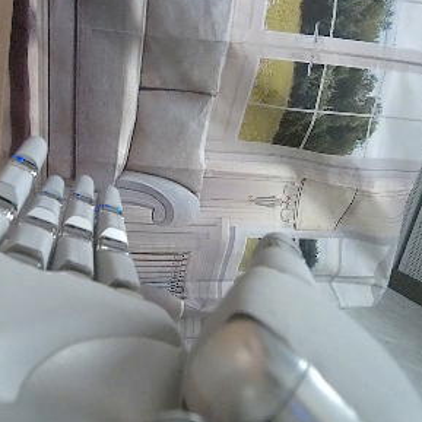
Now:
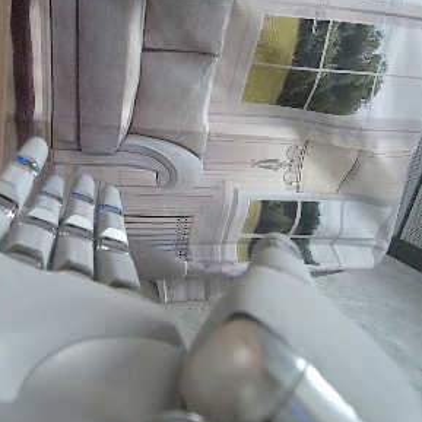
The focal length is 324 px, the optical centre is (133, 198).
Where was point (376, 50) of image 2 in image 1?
[370, 93]
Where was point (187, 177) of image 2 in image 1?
[184, 214]
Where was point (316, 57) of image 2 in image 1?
[311, 99]
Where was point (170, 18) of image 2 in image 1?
[167, 59]
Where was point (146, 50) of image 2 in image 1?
[143, 89]
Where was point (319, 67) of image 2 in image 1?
[314, 109]
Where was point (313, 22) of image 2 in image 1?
[308, 65]
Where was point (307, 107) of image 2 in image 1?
[303, 146]
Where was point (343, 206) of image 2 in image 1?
[341, 244]
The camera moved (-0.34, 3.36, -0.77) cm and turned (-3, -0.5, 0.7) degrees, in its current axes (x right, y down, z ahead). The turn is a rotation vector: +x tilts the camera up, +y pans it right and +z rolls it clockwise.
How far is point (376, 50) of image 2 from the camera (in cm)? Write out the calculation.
In image 1: (370, 93)
Lens distortion: small, but non-square pixels can throw off triangulation
Depth ≈ 61.0 cm
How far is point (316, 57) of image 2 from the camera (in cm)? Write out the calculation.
In image 1: (311, 99)
Lens distortion: small, but non-square pixels can throw off triangulation
Depth ≈ 59.8 cm
